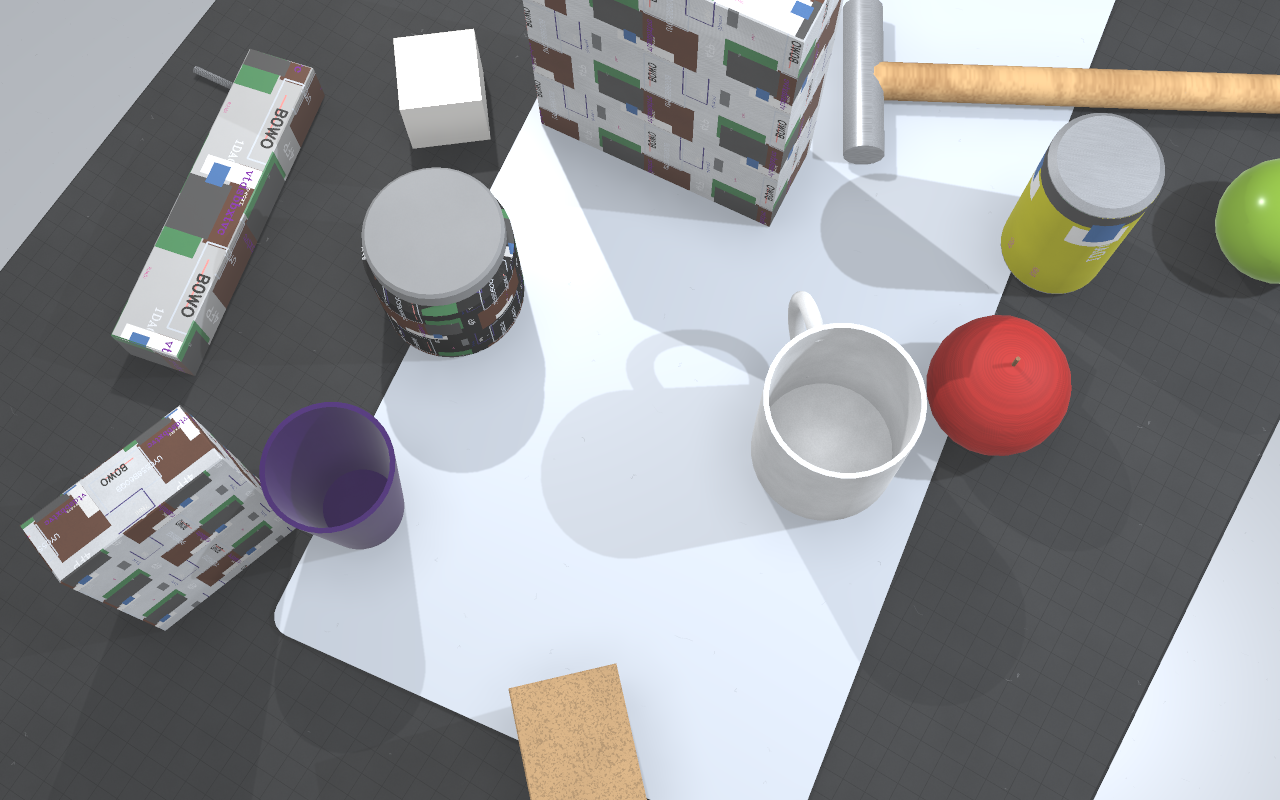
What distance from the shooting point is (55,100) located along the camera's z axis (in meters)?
1.749

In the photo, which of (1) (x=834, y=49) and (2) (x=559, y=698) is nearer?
(2) (x=559, y=698)

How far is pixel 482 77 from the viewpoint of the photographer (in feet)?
3.095

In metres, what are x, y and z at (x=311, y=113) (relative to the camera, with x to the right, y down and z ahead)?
(-0.218, -0.190, 0.945)

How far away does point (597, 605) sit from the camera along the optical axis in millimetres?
850

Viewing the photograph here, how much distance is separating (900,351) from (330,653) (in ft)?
1.235

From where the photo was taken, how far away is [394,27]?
97.4 centimetres

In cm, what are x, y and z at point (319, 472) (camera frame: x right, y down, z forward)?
(-19.1, 4.3, 84.8)

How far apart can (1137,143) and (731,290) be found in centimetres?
25.8

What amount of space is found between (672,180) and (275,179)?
25.8cm

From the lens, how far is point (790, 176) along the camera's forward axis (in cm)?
90.7

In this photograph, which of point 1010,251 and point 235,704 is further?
point 1010,251

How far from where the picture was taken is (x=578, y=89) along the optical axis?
2.875 feet

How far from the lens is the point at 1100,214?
79.5 centimetres

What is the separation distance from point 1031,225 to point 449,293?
1.141 feet

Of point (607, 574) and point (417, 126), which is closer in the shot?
point (607, 574)

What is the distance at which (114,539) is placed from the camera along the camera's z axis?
704mm
